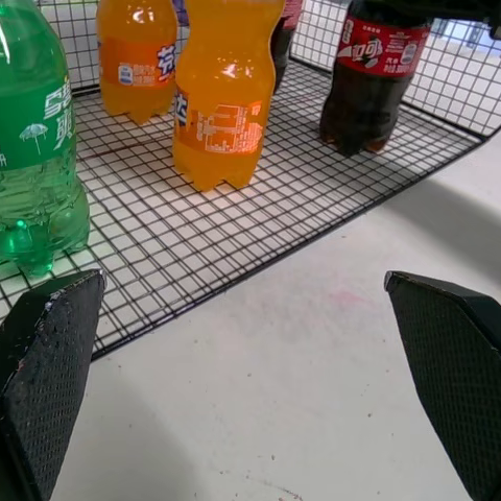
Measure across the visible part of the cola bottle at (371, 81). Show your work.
True size: about 5.4 cm
Opposite edges: (334, 69), (404, 92)
Size in the image = sqrt((404 - 334)^2 + (92 - 69)^2) = 74 px
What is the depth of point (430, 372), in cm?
8.4
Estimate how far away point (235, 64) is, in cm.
23.0
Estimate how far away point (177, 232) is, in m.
0.251
